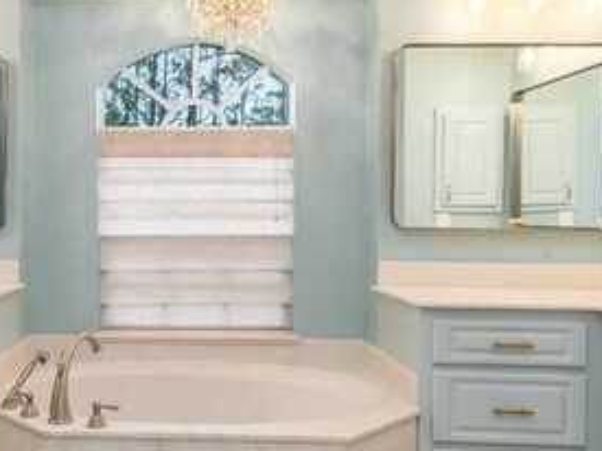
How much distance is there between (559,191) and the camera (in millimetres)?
3408

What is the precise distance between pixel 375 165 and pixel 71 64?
1.52 meters

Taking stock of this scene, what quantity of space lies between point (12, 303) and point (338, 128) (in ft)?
5.69

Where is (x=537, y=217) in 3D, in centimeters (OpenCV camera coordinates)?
(99, -4, 340)

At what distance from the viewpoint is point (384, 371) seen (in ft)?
10.7

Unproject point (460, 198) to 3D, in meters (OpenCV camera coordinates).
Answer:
(0.67, -0.12, 3.36)

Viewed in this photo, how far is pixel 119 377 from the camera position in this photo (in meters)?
3.11

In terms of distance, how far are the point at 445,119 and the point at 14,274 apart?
6.71 ft

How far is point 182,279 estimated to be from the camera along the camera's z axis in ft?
11.4

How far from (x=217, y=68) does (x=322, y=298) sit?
1.22 meters

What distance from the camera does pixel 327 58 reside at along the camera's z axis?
3.51 m

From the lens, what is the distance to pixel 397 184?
3328 millimetres

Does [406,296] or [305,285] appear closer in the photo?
[406,296]

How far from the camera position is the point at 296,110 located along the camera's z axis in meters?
3.48

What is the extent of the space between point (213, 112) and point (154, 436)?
5.55 feet

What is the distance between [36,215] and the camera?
10.9 ft

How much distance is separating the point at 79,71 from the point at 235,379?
1639mm

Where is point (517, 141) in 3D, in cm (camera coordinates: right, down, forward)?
(91, -37, 337)

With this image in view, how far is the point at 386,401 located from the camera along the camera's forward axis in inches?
115
